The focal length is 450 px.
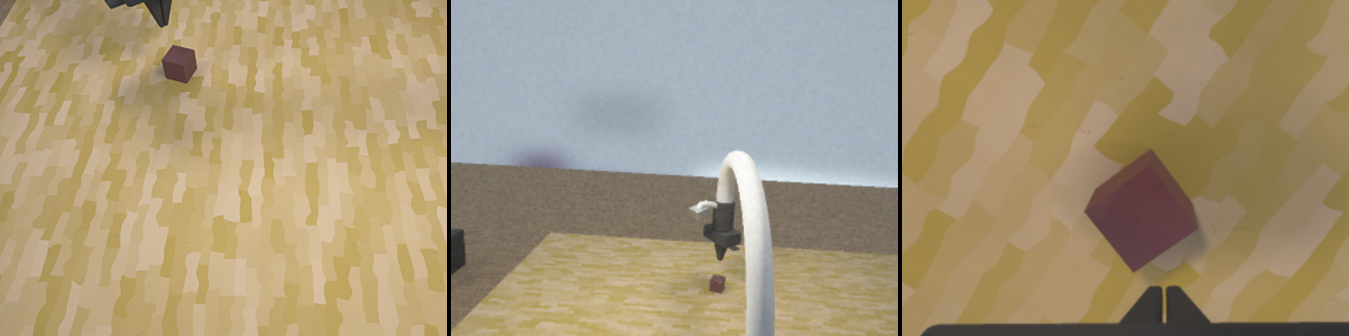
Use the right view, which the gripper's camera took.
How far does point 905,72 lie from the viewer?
0.221 m

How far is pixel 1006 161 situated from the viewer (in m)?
0.228

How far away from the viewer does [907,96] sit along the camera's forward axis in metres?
0.224

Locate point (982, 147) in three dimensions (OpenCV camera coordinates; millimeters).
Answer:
(-70, -10, 227)

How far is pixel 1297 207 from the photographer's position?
8.75 inches

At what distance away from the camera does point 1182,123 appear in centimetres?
21.7

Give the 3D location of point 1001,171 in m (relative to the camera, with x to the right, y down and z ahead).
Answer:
(-0.061, 0.001, 0.229)

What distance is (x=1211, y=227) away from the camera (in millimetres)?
228

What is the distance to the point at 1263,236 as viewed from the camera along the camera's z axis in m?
0.227

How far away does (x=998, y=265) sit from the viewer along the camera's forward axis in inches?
9.51

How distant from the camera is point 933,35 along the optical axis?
0.216 metres
